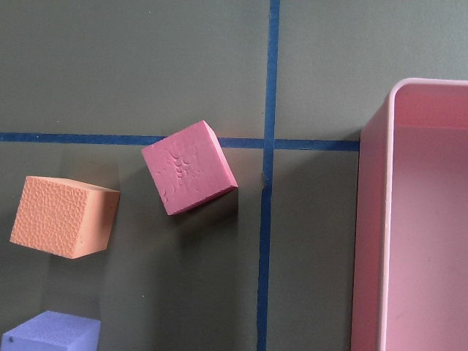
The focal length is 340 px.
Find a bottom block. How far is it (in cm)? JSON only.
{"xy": [53, 330], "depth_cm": 30.7}
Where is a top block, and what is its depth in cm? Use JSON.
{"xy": [187, 164], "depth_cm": 28.4}
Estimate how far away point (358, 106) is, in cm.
32.9
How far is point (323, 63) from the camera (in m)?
0.335
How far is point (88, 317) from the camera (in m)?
0.343
